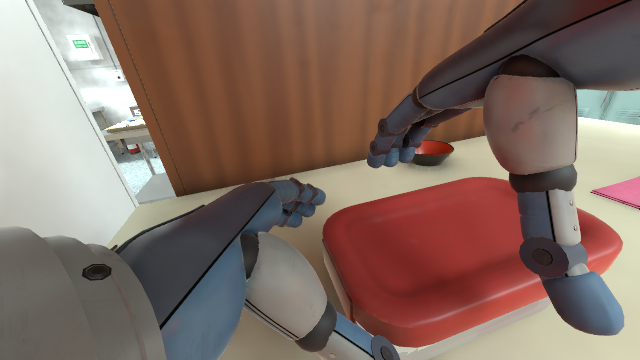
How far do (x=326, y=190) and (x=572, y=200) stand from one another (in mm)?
273

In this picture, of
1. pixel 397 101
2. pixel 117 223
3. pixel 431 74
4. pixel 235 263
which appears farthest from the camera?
pixel 117 223

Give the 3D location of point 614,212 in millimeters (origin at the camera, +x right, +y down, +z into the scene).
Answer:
(314, 35, 248)

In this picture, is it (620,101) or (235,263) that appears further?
(620,101)

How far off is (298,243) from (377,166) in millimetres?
121

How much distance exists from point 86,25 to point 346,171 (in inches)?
195.13

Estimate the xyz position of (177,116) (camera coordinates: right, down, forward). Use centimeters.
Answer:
(-20.3, -9.0, 33.0)

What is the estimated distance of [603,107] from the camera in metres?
1.85

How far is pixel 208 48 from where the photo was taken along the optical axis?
30.8cm

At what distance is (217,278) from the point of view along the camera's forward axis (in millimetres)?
60

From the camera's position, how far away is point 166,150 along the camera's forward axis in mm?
344

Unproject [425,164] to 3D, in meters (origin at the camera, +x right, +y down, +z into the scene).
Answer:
(0.174, -0.026, 0.383)

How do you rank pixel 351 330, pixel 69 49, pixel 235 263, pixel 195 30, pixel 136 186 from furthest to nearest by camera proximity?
pixel 69 49, pixel 136 186, pixel 195 30, pixel 351 330, pixel 235 263

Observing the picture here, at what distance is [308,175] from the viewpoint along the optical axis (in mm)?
395

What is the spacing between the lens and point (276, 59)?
0.34 meters

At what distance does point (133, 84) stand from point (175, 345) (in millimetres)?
366

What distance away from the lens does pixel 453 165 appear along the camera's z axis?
1.249ft

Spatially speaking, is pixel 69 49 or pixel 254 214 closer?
pixel 254 214

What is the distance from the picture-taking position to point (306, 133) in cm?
39.4

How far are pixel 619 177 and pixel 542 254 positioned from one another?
0.39m

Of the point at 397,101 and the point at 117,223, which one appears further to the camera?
the point at 117,223

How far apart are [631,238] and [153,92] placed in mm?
547

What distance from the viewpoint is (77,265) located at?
0.137ft
